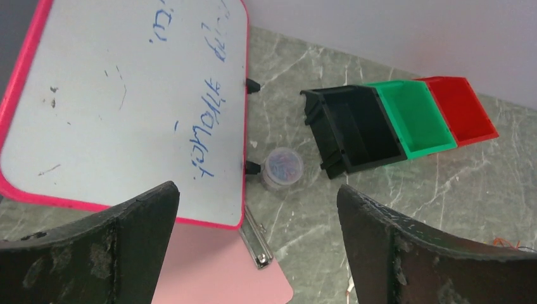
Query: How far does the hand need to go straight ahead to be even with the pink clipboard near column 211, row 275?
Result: 29 mm
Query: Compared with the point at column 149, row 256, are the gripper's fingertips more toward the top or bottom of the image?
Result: top
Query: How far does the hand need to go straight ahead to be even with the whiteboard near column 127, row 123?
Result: 88 mm
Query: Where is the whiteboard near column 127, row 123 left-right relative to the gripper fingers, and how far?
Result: left 117 mm
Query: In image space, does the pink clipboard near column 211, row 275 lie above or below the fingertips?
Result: below
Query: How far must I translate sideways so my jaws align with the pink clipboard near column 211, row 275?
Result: left 74 mm
